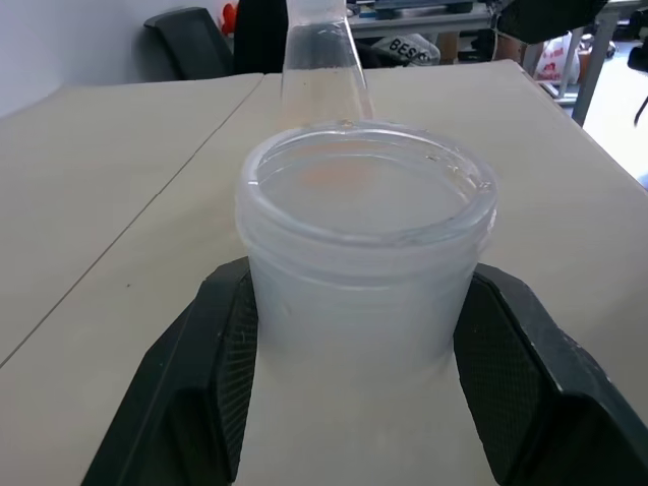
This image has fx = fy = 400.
### What distance is pixel column 158, row 363 from the camera at?
1) 113 mm 2) 61 mm
2)

### Where along the depth axis is pixel column 432, row 167, counting from the camera?
1) 61 mm 2) 92 mm
2)

### Looking at this photo, is pixel column 400, row 239 or pixel column 126, row 51 farther from where the picture was taken?
1) pixel column 400, row 239 2) pixel column 126, row 51
2)

### By what amount is pixel column 135, row 198 deeper than pixel column 281, row 276?
1) 140 mm 2) 288 mm
2)

### Let me check the distance from pixel column 126, row 51 to pixel column 231, row 315.
1) 1611 mm 2) 4532 mm 3) 961 mm 4) 2702 mm
3)

### Tell me the distance from the viewpoint to pixel column 231, row 315.
1) 285 mm 2) 109 mm 3) 67 mm 4) 176 mm
3)

